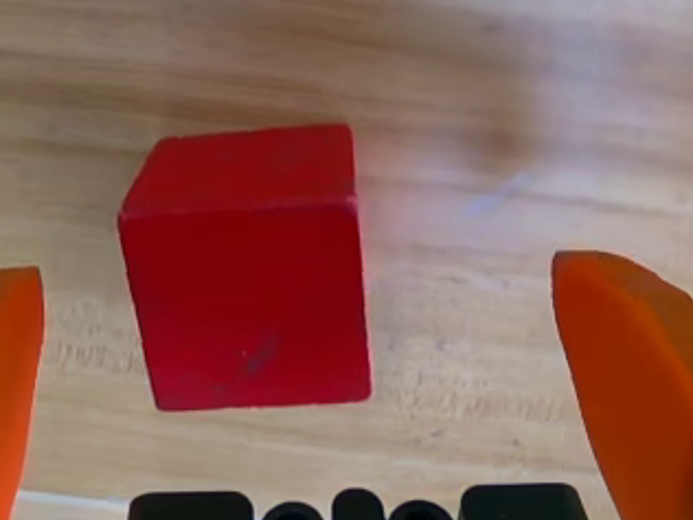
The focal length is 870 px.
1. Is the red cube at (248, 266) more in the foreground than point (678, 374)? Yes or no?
no
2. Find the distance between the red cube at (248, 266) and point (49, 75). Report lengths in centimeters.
6 centimeters
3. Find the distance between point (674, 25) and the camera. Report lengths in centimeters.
17 centimeters
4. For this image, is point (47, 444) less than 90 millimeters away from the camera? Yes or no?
no
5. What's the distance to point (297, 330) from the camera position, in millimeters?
148 millimeters
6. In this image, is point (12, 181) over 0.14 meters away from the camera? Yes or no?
yes
